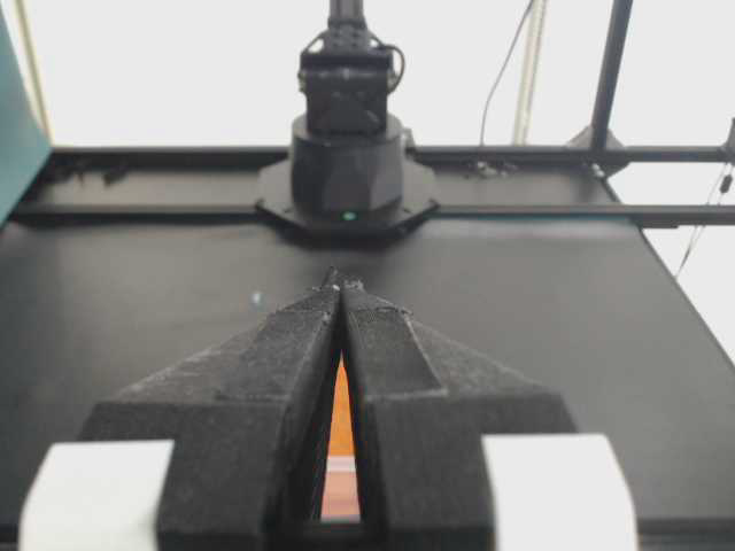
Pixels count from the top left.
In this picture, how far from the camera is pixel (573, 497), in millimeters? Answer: 93 millimeters
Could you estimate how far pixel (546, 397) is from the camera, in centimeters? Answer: 9.6 centimeters
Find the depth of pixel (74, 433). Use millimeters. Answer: 88 millimeters
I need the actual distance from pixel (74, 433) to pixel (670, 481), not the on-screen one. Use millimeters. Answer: 74 millimeters
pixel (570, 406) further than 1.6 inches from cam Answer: yes
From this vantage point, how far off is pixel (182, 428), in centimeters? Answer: 9.6 centimeters
